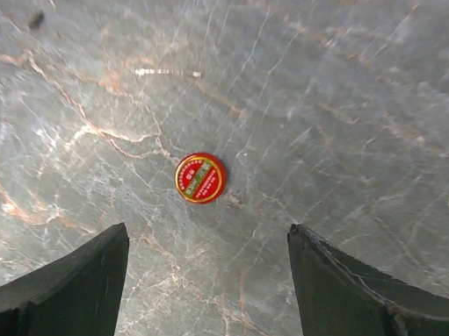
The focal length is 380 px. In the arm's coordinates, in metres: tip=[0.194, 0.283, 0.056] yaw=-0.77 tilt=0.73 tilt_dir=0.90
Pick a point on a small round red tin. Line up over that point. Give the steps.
Small round red tin: at (201, 174)
Spot straight below the gripper: (216, 205)
Gap right in the image ≈ -0.007 m
Gap up in the image ≈ 0.017 m
Image right, in the arm's axes = (cos(yaw), sin(yaw)) = (cos(-0.77), sin(-0.77)) = (0.718, -0.696)
Image up, in the arm's axes = (-sin(yaw), cos(yaw)) = (0.696, 0.718)
Move = gap right × image right + gap up × image up = -0.007 × (0.718, -0.696) + 0.017 × (0.696, 0.718) = (0.007, 0.017) m
Target = tip + move = (0.194, 0.283) + (0.007, 0.017) = (0.201, 0.300) m
Distance to move = √(0.007² + 0.017²) = 0.018 m
Lined up to begin with (within 0.02 m)? 0.018 < 0.02, so yes
